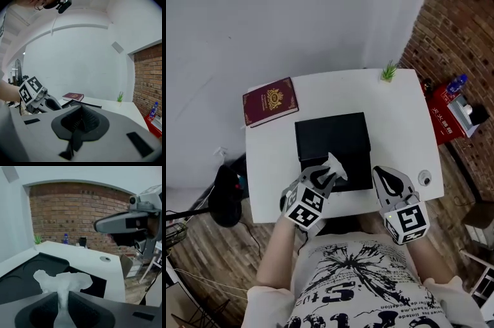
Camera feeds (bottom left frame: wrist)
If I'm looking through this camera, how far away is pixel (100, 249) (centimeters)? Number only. 152.5
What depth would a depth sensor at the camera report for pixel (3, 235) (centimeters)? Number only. 55.1
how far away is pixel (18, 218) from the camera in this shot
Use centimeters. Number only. 75.1
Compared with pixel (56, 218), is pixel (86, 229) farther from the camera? yes
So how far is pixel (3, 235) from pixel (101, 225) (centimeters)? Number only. 99.4
